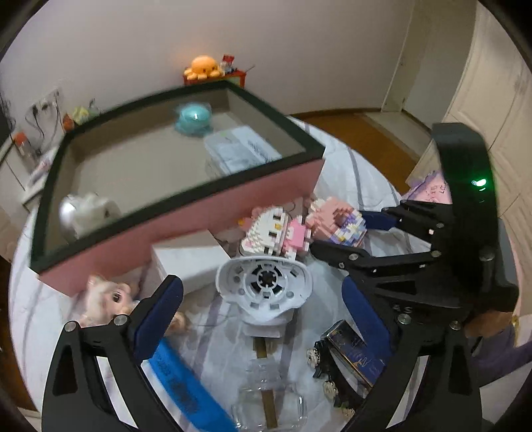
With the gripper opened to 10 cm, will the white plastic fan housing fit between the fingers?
yes
